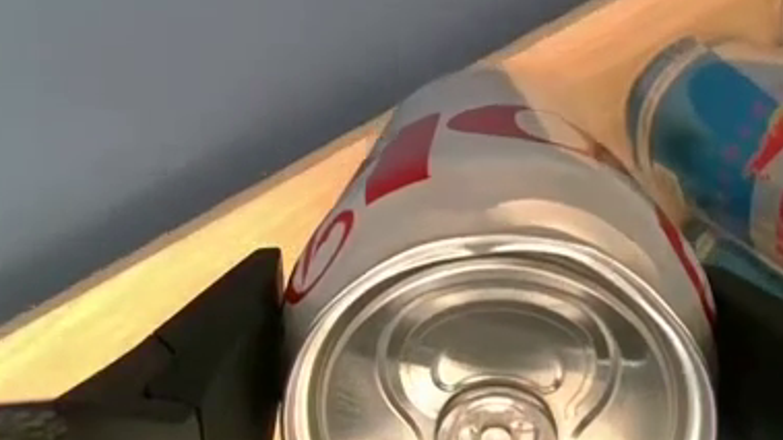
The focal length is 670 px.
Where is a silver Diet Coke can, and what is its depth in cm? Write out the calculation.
Pixel: (498, 414)
Edges: (288, 311), (709, 311)
Apparent size = 709 - 288 = 421 px
Actual size ≈ 5.4 cm
Distance from the camera = focal length * actual size / apparent size = 670 * 5.4 / 421 = 8.6 cm
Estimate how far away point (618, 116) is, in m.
0.210
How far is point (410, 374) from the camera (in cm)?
8.6
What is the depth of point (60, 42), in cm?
20.8
